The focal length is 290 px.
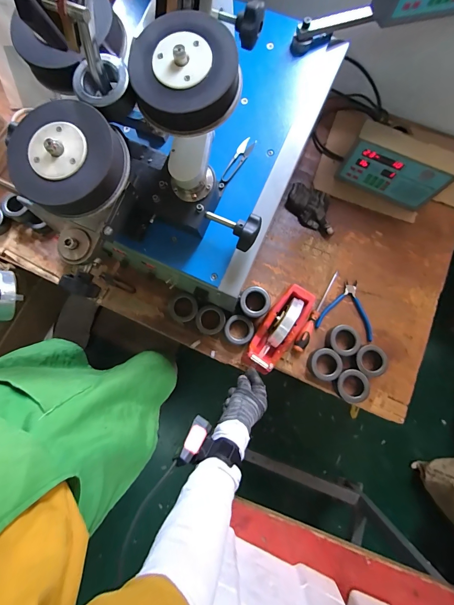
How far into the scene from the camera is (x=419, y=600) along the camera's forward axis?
597 mm

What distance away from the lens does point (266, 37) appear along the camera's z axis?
21.42 inches

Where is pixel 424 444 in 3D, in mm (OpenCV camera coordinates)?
(796, 560, 1261)

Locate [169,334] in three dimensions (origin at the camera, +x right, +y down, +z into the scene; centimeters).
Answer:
(-13.7, 7.0, 71.0)

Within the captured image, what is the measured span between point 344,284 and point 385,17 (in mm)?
514

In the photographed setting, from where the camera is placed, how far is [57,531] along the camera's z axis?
0.26 meters

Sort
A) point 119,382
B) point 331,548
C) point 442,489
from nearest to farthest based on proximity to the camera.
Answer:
point 119,382, point 331,548, point 442,489

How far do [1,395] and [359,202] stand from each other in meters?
0.84

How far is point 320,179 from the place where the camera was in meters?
0.78

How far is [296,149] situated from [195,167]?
0.24 metres

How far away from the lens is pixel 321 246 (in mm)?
745

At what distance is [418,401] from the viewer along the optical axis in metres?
1.38

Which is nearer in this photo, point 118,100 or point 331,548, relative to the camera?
point 118,100

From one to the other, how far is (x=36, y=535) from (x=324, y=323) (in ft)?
2.04

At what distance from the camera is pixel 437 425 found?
127.5 centimetres

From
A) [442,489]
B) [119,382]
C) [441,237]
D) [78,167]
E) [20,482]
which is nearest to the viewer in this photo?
[20,482]

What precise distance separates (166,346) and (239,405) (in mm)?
887

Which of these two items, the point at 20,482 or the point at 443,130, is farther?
the point at 443,130

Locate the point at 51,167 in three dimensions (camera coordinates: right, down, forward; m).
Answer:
(-0.205, -0.160, 0.324)

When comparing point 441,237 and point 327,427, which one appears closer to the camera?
point 441,237

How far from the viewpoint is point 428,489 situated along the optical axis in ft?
3.99

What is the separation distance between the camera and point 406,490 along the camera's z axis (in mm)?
1257

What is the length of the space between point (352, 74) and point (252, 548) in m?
1.08
